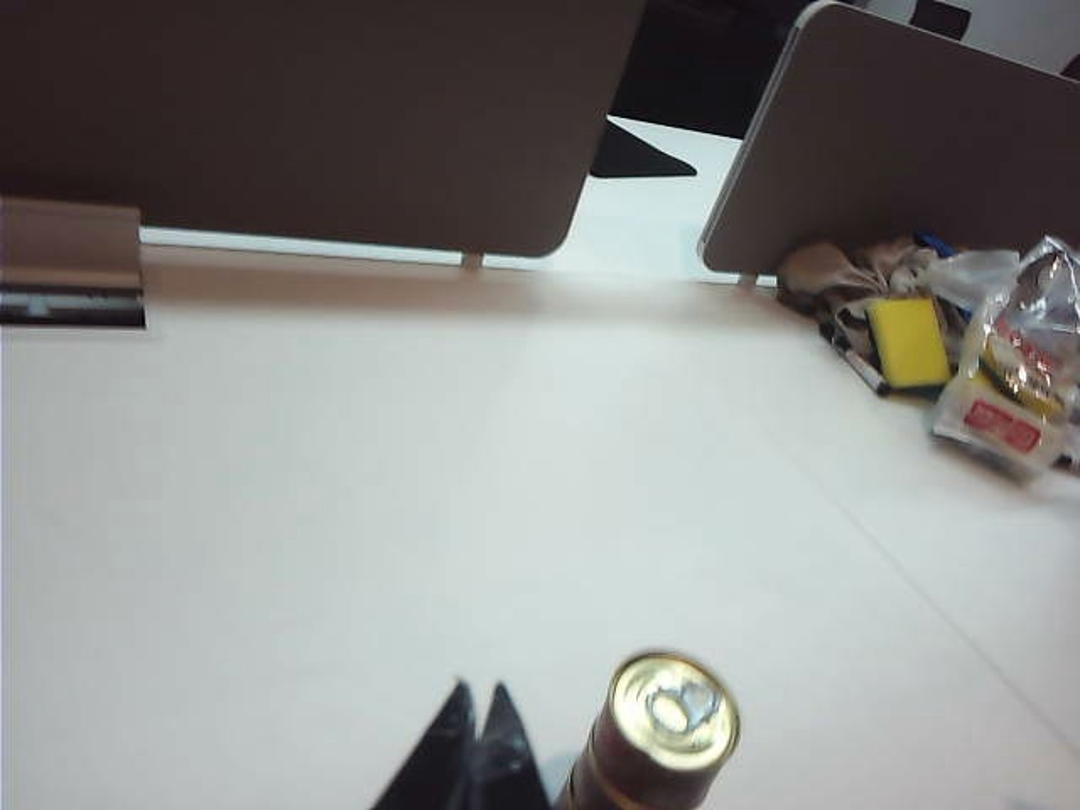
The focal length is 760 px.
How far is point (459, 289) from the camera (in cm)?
77.8
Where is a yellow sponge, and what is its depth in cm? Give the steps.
Pixel: (905, 328)
Edges: (898, 299), (919, 386)
Size in the image = √((919 − 898)² + (386 − 299)²) = 89 px
Physical size ≈ 10.0 cm
Distance from the camera = focal length × physical size ÷ size in the image = 760 × 10.0 ÷ 89 = 85.4 cm
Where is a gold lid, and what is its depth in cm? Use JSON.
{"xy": [672, 709], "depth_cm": 30.3}
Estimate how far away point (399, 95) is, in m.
0.662
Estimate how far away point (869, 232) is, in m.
0.987
